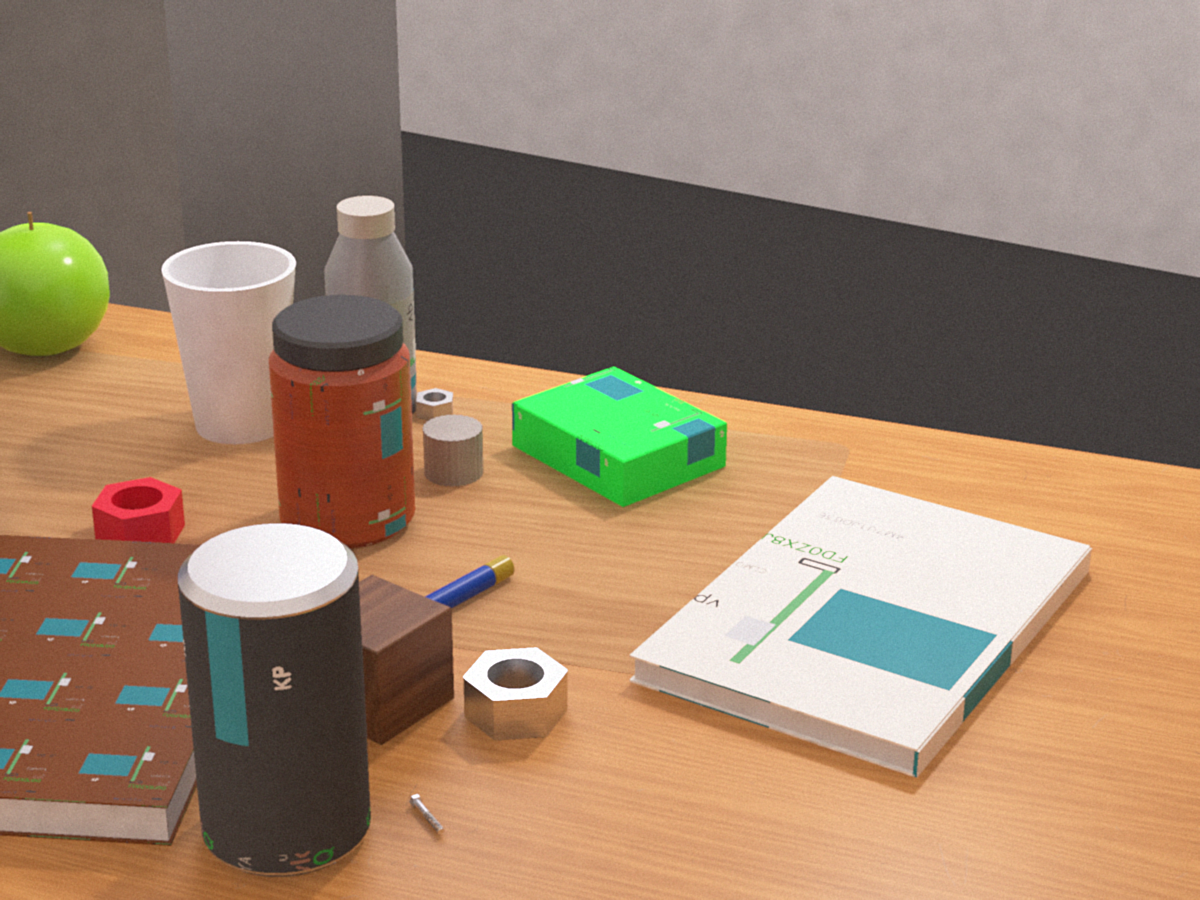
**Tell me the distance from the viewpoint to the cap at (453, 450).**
43.9 inches

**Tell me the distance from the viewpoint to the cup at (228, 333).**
44.5 inches

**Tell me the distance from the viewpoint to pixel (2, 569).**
39.7 inches

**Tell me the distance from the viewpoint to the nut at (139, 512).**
41.5 inches

